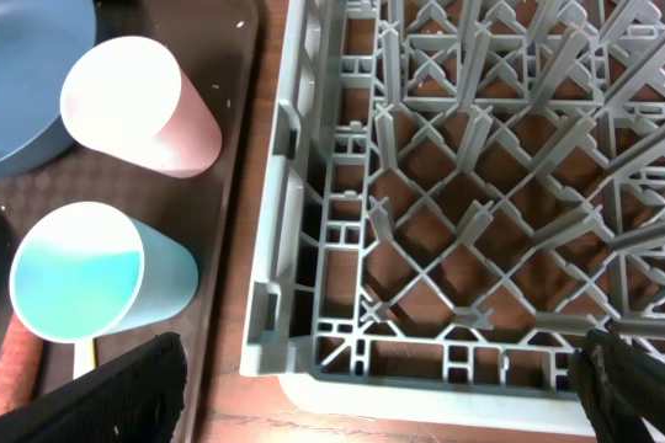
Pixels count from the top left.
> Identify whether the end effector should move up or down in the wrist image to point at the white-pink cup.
Up
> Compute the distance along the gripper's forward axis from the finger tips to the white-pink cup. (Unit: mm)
193 mm
